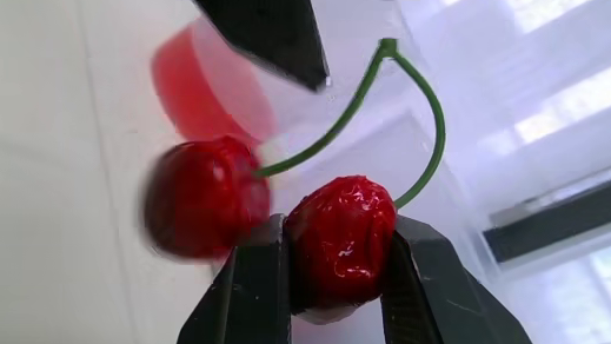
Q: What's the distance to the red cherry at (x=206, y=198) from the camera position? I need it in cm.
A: Around 9.1 cm.
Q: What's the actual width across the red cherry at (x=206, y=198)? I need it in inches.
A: Something like 1.1 in.
